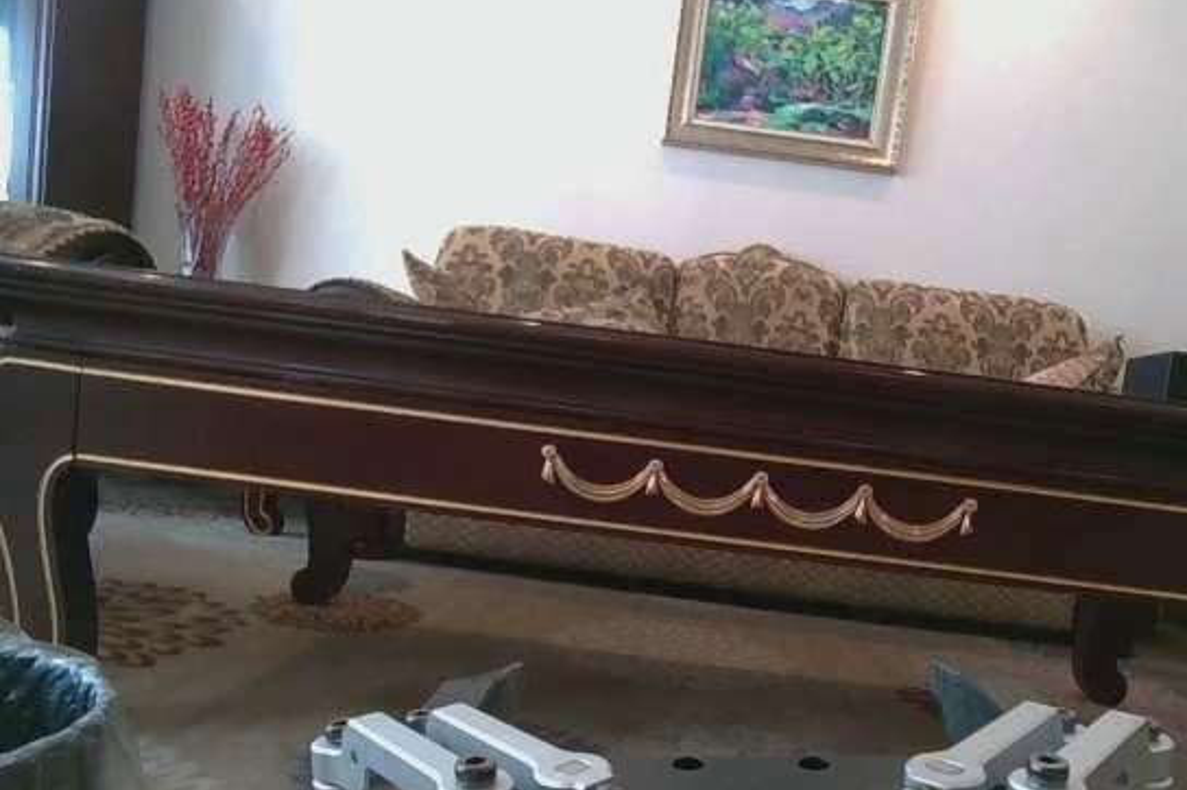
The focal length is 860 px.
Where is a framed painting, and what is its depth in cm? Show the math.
Position in the image: (797, 49)
Edge pixels: (679, 44), (911, 74)
Apparent span = √((911 - 679)² + (74 - 44)²) = 234 px
Actual span ≈ 78.3 cm
Depth = focal length × actual span / apparent span = 860 × 78.3 / 234 = 287.8 cm
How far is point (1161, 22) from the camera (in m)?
2.846
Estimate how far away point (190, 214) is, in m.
2.733
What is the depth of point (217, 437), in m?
0.891
